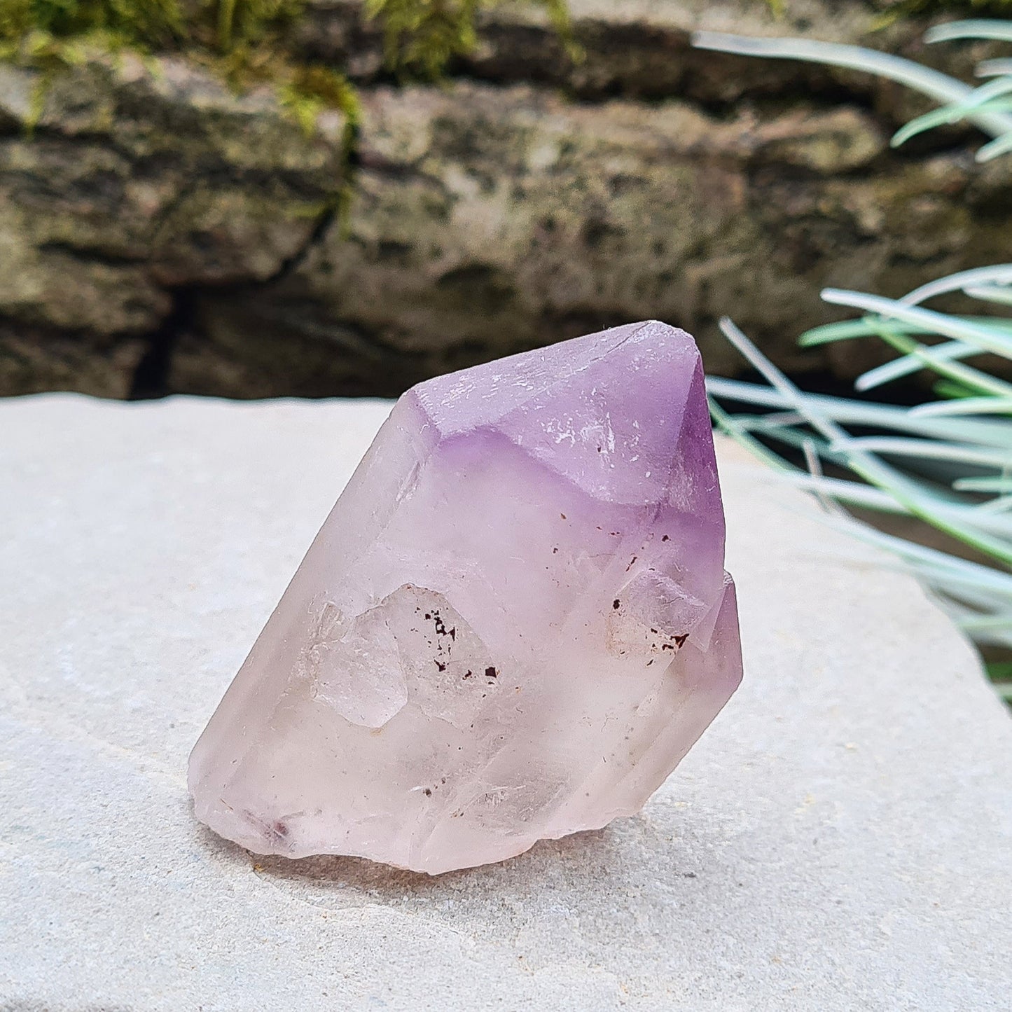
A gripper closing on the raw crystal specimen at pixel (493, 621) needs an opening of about 3.7 cm.
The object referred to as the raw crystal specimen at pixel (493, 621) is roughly 5.5 cm long.
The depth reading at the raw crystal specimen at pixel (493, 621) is 13.4 cm.
